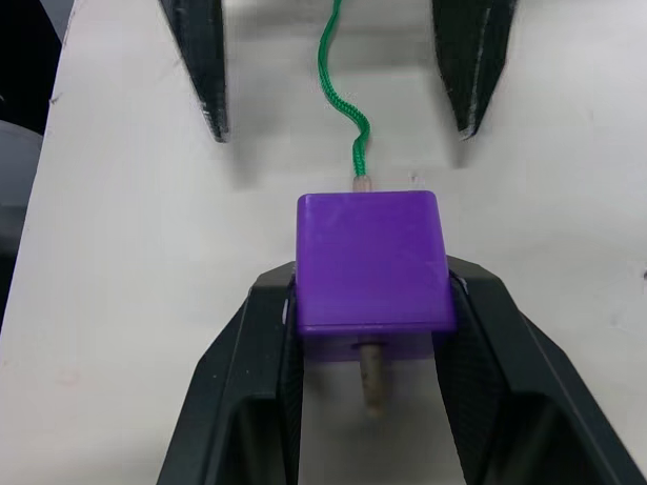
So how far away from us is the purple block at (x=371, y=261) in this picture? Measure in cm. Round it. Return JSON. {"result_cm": 8}
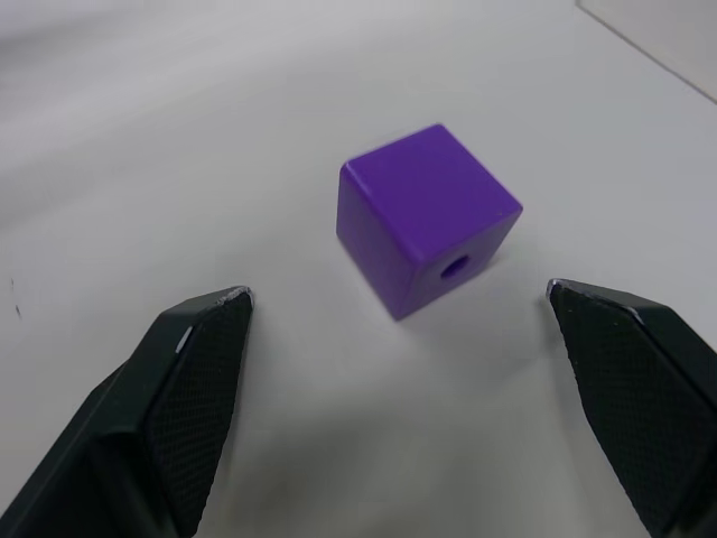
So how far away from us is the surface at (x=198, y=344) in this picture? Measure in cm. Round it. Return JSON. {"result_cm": 7}
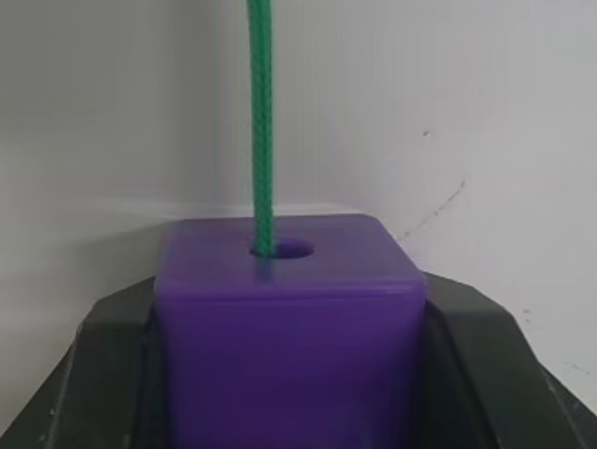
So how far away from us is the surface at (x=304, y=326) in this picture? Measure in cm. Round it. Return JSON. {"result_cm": 8}
